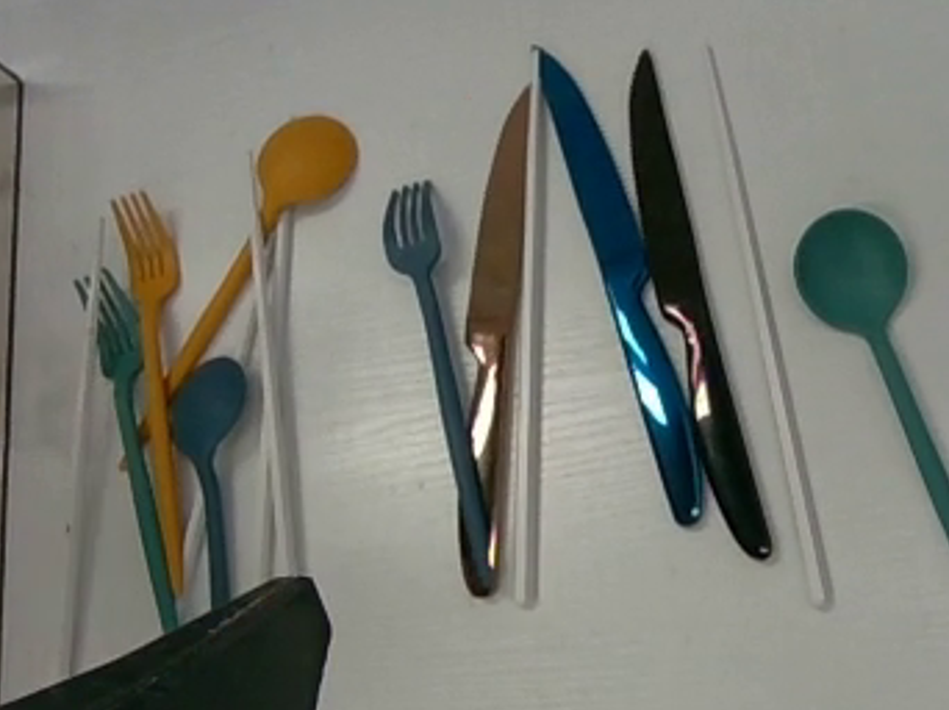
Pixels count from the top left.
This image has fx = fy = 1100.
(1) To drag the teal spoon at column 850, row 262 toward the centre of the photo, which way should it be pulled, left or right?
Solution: left
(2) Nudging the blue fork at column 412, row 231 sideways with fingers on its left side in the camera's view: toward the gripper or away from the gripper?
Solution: toward the gripper
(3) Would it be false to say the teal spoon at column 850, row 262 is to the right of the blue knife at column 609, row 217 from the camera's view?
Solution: no
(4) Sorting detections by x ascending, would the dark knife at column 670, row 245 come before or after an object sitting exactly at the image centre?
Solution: after
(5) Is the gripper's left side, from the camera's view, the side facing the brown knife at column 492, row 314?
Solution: yes
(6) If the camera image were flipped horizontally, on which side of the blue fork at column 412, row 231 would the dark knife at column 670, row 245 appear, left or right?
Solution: left
